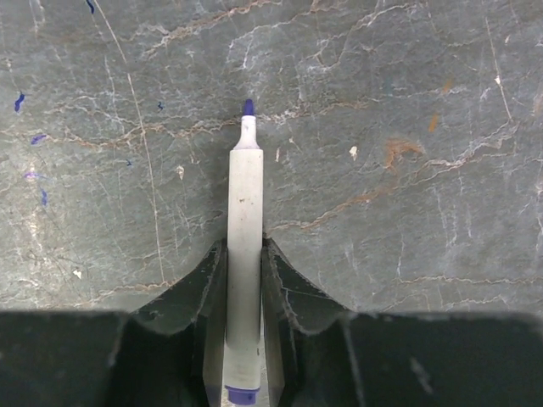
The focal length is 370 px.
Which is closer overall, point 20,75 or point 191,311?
point 191,311

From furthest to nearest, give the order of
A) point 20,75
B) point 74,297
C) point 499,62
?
point 499,62
point 74,297
point 20,75

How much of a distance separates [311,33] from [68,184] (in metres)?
0.11

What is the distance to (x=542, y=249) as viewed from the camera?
0.20 m

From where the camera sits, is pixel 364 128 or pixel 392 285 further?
pixel 392 285

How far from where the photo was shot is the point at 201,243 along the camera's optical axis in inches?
5.90

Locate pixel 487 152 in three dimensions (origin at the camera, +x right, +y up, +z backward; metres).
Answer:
(0.098, 0.023, -0.173)

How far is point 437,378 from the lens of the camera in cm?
3.1

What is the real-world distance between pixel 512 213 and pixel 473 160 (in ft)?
0.12

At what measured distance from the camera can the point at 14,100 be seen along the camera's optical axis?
0.399 feet

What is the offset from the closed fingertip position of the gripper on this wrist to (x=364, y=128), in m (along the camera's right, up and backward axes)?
(0.050, 0.049, -0.007)

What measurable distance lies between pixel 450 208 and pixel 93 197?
156mm

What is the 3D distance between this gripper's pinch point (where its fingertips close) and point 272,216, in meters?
0.02

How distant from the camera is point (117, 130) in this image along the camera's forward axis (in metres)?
0.13

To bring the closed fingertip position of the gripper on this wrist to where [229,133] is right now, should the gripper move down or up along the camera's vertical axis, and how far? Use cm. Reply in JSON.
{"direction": "up", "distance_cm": 4.5}

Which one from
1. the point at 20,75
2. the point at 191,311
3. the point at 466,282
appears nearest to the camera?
the point at 191,311

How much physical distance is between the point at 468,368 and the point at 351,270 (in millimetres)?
141

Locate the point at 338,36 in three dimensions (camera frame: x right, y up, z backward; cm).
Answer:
(2.6, 6.5, -14.4)

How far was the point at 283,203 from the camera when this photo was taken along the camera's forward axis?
0.507 feet

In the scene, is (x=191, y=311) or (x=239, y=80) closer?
(x=191, y=311)

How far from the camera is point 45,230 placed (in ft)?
0.44

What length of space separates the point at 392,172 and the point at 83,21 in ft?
0.44

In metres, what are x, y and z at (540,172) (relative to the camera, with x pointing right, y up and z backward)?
(0.128, 0.015, -0.183)

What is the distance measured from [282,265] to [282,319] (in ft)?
0.13

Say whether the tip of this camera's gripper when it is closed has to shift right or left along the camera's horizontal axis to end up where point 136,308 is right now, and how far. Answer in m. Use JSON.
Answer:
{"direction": "left", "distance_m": 0.045}

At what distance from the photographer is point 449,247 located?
180 mm

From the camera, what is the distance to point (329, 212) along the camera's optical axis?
0.16m
